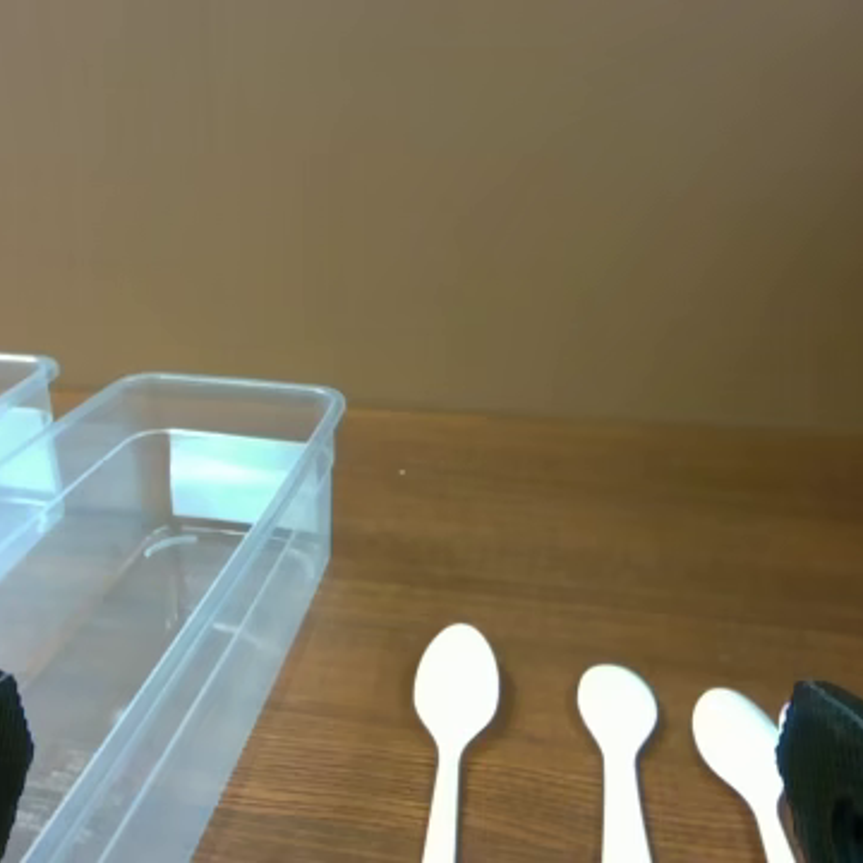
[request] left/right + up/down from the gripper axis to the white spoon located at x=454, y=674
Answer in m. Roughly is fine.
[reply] right: 0.02, then down: 0.17
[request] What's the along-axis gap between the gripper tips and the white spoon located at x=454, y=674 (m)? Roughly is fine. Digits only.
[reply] 0.20
